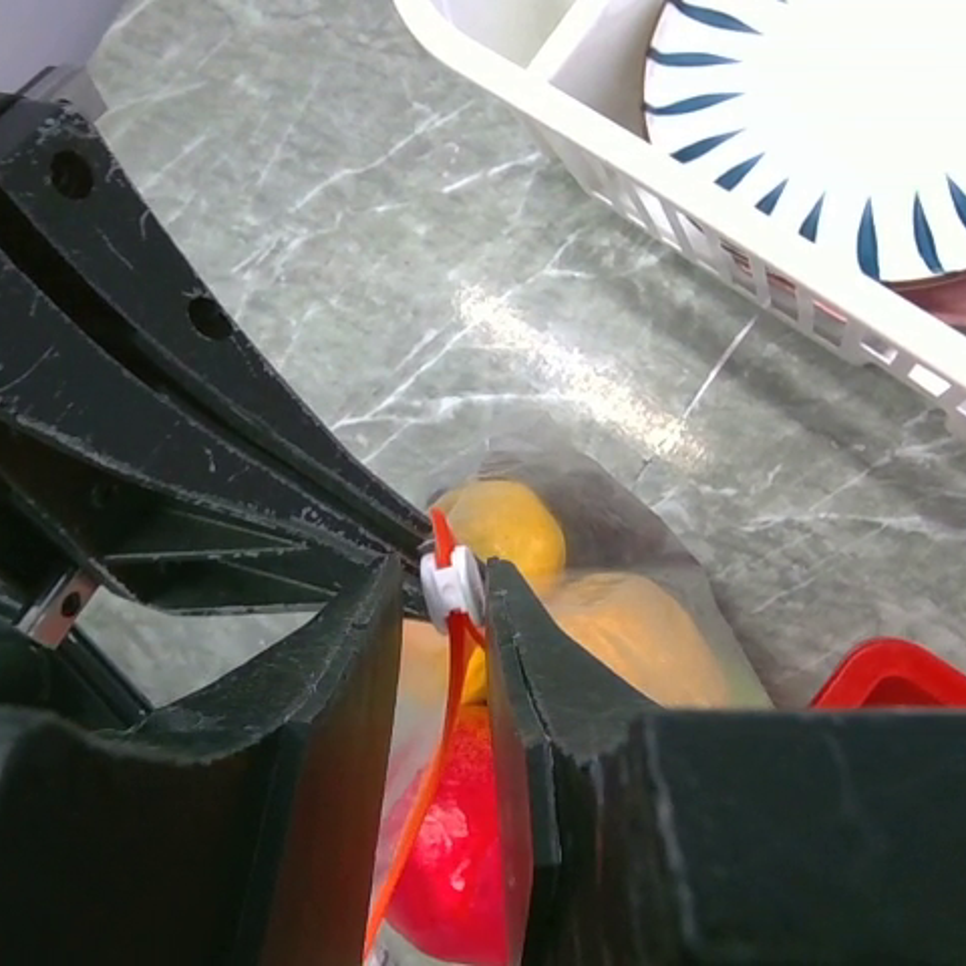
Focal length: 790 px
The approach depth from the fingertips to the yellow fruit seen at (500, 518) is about 6.8 cm.
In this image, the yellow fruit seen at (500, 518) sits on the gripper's right.
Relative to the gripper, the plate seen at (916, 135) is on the right.
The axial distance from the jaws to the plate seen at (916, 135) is 24.0 cm.
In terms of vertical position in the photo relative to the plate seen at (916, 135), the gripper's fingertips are further down.
